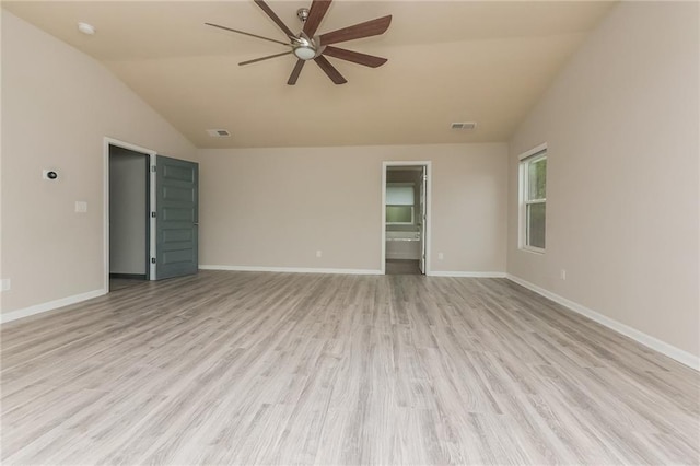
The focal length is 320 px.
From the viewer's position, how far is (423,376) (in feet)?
6.68

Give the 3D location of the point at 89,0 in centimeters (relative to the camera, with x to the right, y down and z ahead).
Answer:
(-255, -227, 312)

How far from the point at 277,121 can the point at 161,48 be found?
1.92 metres

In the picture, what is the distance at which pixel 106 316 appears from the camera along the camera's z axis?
3.27 meters

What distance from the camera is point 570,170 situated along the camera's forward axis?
3.76m

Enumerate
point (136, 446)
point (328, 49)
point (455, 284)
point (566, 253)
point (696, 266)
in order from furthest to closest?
point (455, 284) > point (566, 253) > point (328, 49) > point (696, 266) > point (136, 446)

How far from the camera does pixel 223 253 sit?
6516mm

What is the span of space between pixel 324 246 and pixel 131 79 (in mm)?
3939

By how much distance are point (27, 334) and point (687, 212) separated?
17.4ft

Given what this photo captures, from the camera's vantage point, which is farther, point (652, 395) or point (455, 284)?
point (455, 284)

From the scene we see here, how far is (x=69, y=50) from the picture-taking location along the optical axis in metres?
3.71

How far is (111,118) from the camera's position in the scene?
434 centimetres

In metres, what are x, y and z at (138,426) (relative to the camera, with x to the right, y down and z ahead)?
(-1.01, 0.92, 1.52)

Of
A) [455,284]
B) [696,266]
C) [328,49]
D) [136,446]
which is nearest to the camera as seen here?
[136,446]

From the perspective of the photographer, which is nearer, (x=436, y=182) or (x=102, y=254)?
(x=102, y=254)

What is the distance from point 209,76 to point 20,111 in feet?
6.71

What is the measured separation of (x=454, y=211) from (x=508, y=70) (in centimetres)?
251

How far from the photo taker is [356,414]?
163 cm

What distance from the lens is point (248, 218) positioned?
21.1 feet

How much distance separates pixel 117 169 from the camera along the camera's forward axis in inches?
213

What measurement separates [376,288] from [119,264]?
438cm

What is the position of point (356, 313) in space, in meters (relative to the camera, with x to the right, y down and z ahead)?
(0.07, 0.88, 3.50)

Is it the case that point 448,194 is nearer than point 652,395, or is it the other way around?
point 652,395
